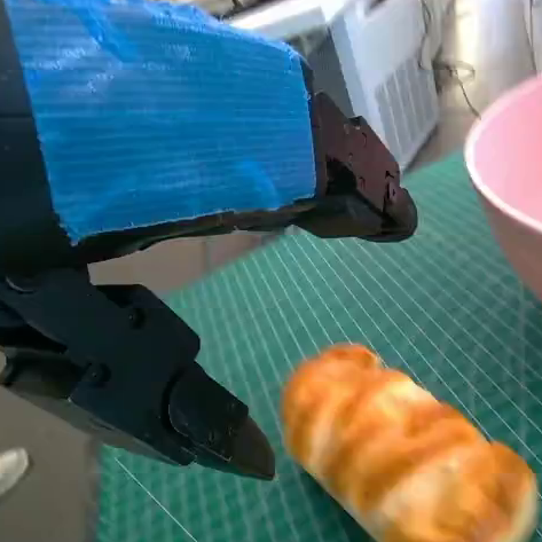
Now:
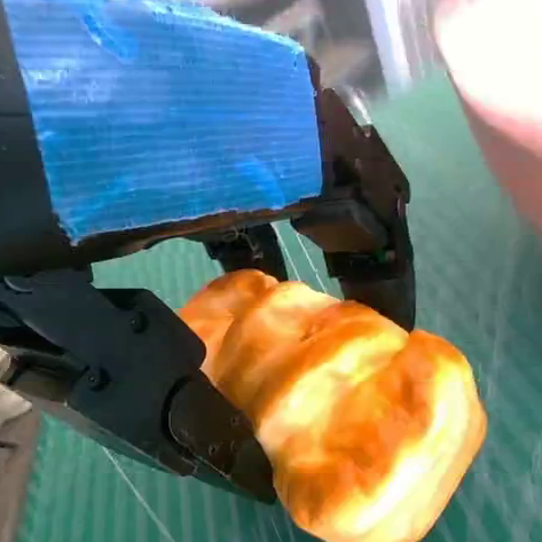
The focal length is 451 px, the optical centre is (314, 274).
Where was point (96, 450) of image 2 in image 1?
[134, 504]
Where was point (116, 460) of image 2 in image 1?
[156, 511]
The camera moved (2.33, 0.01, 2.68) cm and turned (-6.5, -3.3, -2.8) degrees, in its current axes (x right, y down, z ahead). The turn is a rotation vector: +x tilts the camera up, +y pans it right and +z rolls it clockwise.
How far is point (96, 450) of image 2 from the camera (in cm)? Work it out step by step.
In image 1: (134, 504)
Lens distortion: small
With the camera's turn undone = (134, 504) rotated by (6.5, 3.3, 2.8) degrees = (162, 431)
Disparity in x = 162 - 96 = 66 px
Pixels from centre = 162 - 314 = -152 px
Depth = (focal length * move right - pixels from centre * move ahead) / disparity = (451 * 2.33 - (-152) * 2.68) / 66 = (1050.83 - (-407.36)) / 66 = 1458.19 / 66 = 22.1 cm
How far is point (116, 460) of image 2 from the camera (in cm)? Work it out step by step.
In image 1: (156, 511)
Lens distortion: small
With the camera's turn undone = (156, 511) rotated by (6.5, 3.3, 2.8) degrees = (182, 439)
Disparity in x = 182 - 116 = 66 px
Pixels from centre = 182 - 314 = -132 px
Depth = (focal length * move right - pixels from centre * move ahead) / disparity = (451 * 2.33 - (-132) * 2.68) / 66 = (1050.83 - (-353.76)) / 66 = 1404.59 / 66 = 21.3 cm
